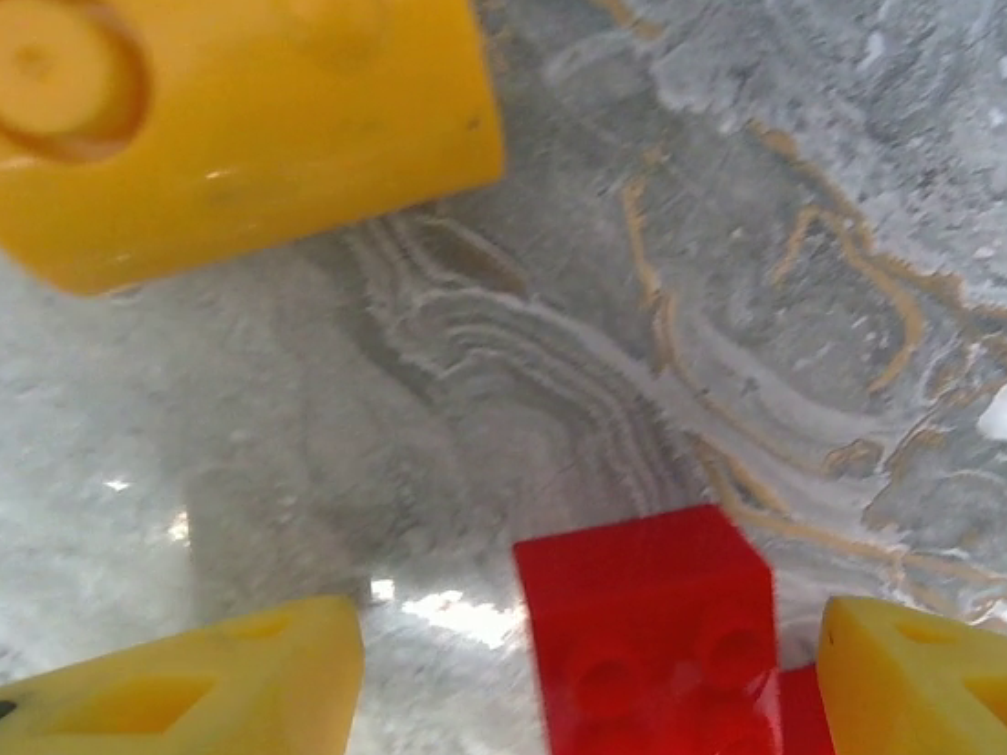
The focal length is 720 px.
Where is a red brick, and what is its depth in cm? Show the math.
Position in the image: (651, 659)
Edge pixels: (542, 698), (777, 653)
Size in the image = √((777 - 542)² + (698 - 653)²) = 239 px
Real size ≈ 3.0 cm
Depth = focal length · real size / size in the image = 720 · 3.0 / 239 = 9.0 cm
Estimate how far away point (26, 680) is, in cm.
6.8
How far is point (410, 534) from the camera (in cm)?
9.9
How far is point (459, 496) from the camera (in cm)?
9.9
